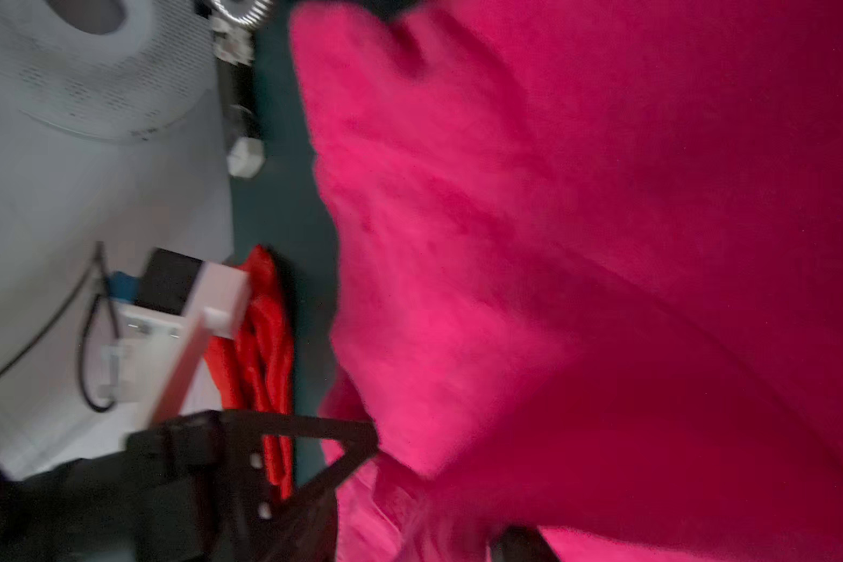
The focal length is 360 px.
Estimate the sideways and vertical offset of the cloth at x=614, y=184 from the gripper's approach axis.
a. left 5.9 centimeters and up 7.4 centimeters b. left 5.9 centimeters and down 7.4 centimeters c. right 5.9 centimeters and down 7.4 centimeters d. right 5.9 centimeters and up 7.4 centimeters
d
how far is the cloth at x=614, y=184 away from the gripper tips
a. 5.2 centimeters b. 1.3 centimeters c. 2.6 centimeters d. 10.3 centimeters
d
